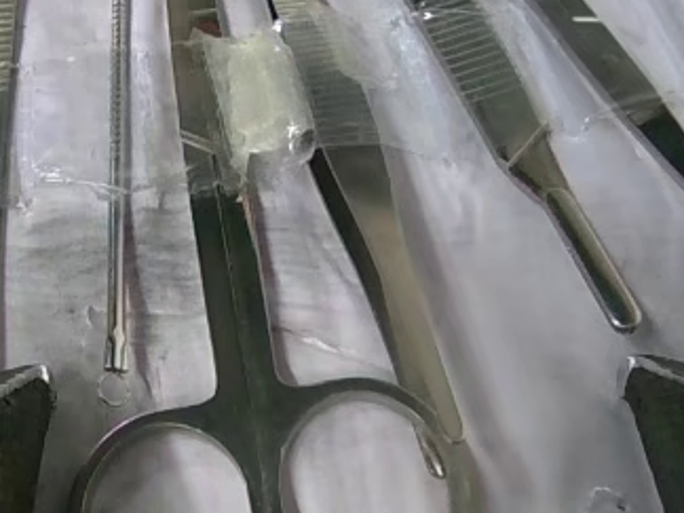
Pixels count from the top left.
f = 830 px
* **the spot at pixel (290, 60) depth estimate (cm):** 13.6
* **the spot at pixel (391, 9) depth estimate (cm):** 14.8
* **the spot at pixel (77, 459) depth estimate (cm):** 9.7
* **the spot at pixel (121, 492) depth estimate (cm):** 9.5
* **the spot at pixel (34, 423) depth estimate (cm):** 9.1
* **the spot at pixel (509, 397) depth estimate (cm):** 10.5
